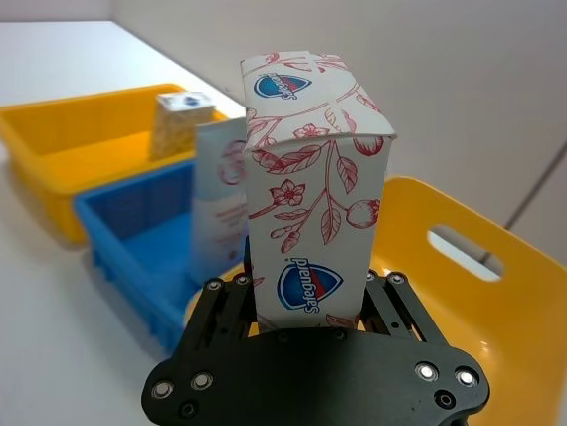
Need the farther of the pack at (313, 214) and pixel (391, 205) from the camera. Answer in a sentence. For the pack at (313, 214) versus pixel (391, 205), the deeper object is pixel (391, 205).
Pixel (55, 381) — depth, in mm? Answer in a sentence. In camera coordinates, pixel (55, 381) has a depth of 298 millimeters.
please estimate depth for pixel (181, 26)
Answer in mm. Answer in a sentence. Relative to the camera, pixel (181, 26) sits at a depth of 733 millimeters.
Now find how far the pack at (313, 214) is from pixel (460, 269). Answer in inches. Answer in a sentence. The real-world distance between pixel (460, 269) and the pack at (313, 214) is approximately 10.9 inches.
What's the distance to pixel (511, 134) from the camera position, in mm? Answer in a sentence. Pixel (511, 134) appears at a camera distance of 409 millimeters.
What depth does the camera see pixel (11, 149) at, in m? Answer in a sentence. The distance between the lens and pixel (11, 149) is 0.382 meters.
